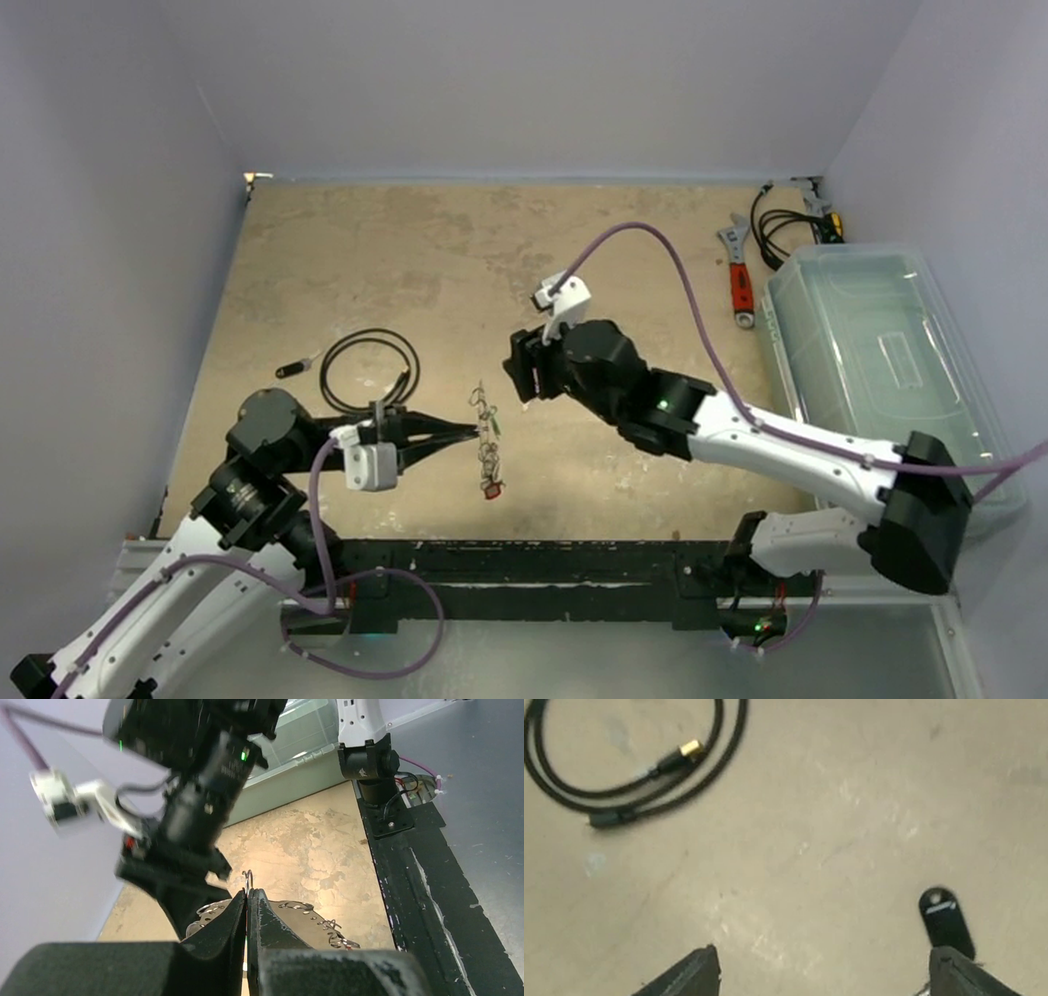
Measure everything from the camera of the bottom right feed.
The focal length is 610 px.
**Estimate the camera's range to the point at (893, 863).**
14.0 in

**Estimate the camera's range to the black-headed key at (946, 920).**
13.2 in

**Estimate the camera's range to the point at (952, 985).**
4.7 in

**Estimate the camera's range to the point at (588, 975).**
14.8 in

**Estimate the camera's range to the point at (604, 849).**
15.9 in

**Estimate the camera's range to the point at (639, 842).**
15.7 in

